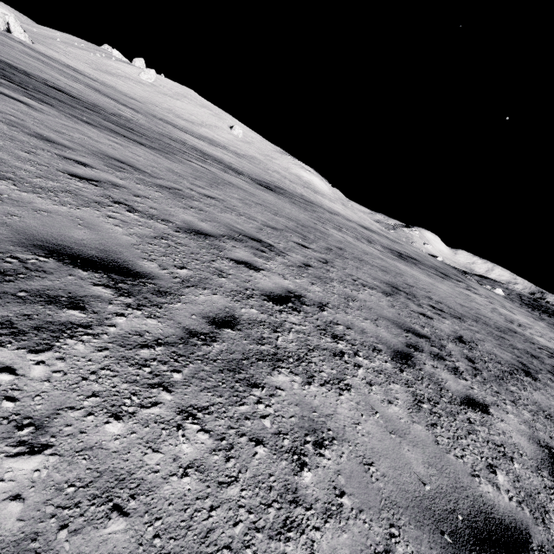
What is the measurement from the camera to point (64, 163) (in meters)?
5.14

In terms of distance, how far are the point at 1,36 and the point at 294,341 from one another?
56.5m

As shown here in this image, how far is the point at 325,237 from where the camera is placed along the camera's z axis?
1282cm

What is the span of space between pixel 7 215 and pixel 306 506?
12.3 ft

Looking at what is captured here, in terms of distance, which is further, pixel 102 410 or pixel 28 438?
pixel 102 410

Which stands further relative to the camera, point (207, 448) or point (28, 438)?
point (207, 448)

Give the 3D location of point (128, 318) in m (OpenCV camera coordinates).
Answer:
(-1.26, 0.35, 2.34)

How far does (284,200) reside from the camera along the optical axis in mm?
20891

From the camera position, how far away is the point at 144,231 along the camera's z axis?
4.08m

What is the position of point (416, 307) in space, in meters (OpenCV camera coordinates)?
(4.21, 0.93, 8.34)

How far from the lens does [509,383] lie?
5.86 meters

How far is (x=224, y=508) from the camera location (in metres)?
1.45

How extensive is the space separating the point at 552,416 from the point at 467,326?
457 centimetres

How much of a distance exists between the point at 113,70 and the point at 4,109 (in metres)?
75.5

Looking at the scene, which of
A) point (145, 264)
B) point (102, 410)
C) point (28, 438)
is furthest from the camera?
point (145, 264)

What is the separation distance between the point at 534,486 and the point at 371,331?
2513mm

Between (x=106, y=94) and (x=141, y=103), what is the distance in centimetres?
2014

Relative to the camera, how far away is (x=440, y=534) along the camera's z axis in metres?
1.90

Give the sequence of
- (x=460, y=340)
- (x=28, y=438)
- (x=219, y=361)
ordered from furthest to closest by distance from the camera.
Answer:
1. (x=460, y=340)
2. (x=219, y=361)
3. (x=28, y=438)

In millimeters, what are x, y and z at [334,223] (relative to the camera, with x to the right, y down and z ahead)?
(4893, -4525, 23547)

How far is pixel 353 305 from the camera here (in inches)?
220

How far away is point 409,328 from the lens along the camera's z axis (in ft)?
19.8

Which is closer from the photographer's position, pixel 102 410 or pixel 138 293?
pixel 102 410
